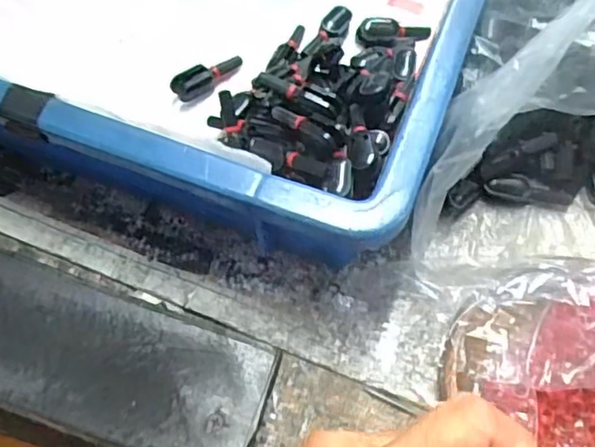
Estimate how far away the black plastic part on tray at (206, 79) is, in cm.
33.0
